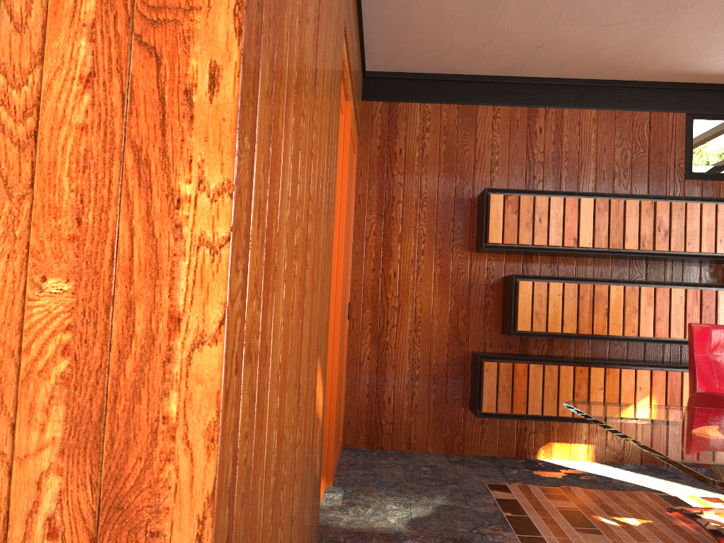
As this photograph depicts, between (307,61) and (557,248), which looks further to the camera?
(557,248)

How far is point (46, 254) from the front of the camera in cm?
84

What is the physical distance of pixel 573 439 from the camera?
4172 mm

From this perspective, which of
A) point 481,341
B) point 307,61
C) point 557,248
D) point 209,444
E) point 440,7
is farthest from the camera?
point 481,341

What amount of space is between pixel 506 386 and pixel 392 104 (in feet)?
6.69

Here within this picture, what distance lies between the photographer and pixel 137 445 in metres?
0.82

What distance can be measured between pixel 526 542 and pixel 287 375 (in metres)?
1.76

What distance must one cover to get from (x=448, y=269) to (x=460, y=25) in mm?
1552

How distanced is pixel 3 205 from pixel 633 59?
3973mm

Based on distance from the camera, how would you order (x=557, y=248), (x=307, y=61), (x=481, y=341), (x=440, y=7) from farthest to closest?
(x=481, y=341) → (x=557, y=248) → (x=440, y=7) → (x=307, y=61)

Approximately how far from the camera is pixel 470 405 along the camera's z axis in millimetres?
4165

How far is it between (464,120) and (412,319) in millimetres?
1410

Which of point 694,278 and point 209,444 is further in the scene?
point 694,278

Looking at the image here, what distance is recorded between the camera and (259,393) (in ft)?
3.53

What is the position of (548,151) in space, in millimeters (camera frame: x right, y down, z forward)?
(1272, -818, 4280)

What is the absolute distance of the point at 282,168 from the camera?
47.5 inches

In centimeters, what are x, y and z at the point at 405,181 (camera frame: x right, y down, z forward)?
(30, -62, 430)

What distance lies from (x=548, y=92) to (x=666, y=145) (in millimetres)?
874

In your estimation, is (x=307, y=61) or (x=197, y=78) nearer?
(x=197, y=78)

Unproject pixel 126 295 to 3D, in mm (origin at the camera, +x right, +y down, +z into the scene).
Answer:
(-313, 31, 832)

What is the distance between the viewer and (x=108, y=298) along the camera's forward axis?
32.7 inches

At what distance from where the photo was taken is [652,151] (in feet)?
14.0

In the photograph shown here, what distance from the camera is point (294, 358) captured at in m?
1.51
